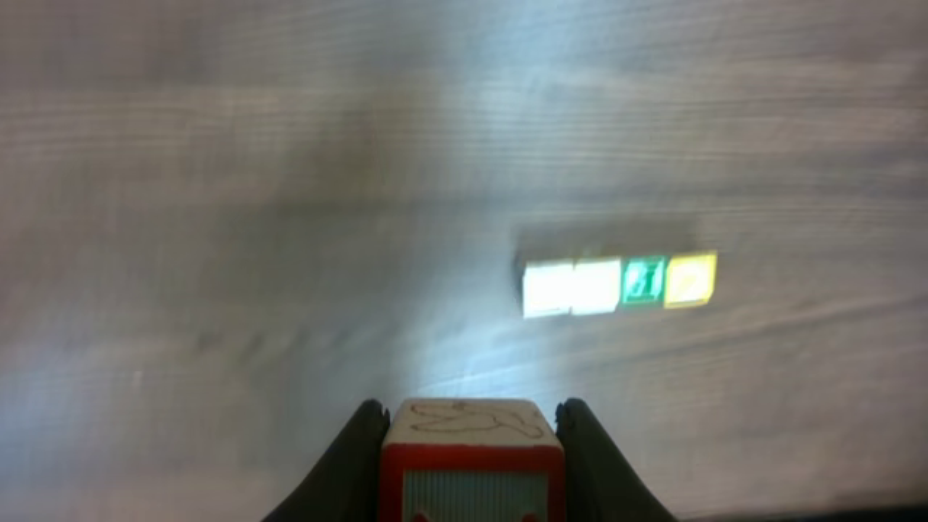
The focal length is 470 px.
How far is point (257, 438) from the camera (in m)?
0.358
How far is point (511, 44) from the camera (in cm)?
27.2
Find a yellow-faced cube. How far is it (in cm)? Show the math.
Pixel: (690, 268)
Endpoints: (667, 279), (714, 279)
Size in pixels = 714 - 667 = 47 px
True size ≈ 3.1 cm
Distance from the camera = focal length × true size / size in pixels = 470 × 3.1 / 47 = 31.0 cm
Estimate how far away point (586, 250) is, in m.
0.318
